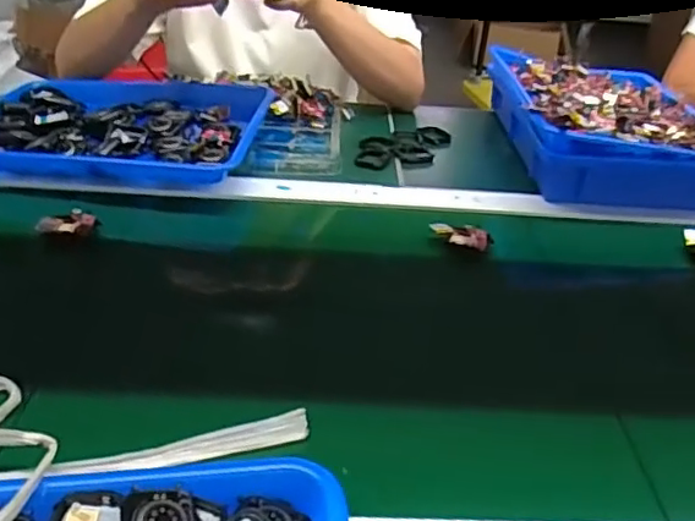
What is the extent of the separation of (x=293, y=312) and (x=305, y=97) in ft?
1.477

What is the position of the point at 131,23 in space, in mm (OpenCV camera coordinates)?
(-256, -281, 831)

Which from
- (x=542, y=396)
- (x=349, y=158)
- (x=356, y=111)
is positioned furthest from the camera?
(x=542, y=396)

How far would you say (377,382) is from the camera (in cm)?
124.3

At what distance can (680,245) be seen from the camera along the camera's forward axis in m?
0.693

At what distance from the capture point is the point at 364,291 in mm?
1203

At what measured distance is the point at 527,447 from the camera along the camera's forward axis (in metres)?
0.690

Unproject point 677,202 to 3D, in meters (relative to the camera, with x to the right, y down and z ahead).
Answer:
(0.359, -0.063, 0.746)

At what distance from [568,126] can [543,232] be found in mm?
123

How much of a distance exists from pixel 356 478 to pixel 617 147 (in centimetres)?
43.9

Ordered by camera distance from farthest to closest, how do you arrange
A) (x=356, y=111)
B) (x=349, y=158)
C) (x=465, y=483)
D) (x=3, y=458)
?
(x=356, y=111)
(x=349, y=158)
(x=465, y=483)
(x=3, y=458)

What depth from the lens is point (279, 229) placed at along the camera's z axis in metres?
0.985

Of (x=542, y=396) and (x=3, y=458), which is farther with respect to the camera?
(x=542, y=396)

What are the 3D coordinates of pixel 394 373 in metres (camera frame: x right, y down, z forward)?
(0.084, 0.202, 1.239)

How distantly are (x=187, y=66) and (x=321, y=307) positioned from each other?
0.455 m

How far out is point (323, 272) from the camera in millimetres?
1206

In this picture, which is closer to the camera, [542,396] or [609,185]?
[609,185]

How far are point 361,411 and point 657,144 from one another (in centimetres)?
42.3

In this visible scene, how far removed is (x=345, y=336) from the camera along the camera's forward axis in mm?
1227

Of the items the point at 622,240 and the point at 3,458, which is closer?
the point at 3,458

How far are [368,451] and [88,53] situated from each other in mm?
605

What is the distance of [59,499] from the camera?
0.364 metres

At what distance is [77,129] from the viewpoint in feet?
2.530
